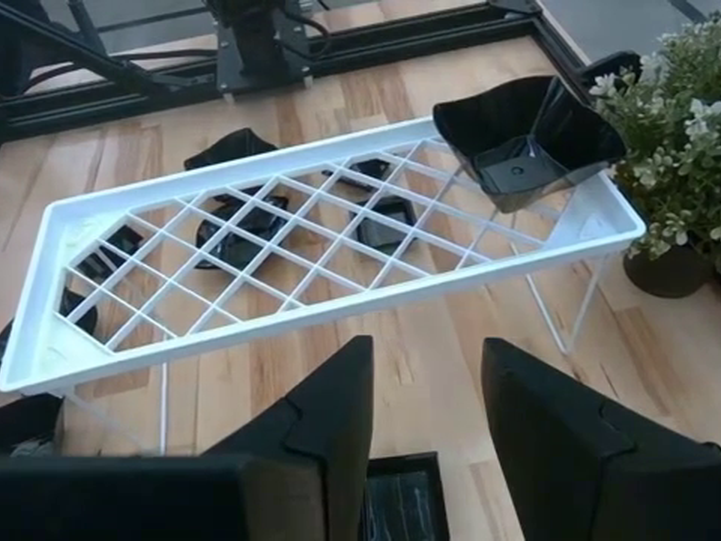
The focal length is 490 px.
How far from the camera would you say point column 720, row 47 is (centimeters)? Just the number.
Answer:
26.5
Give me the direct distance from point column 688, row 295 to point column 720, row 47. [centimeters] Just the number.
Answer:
21.0
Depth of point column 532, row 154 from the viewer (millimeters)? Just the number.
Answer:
302
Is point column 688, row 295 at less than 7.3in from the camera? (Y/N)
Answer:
N.
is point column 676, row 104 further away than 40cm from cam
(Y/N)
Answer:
N.
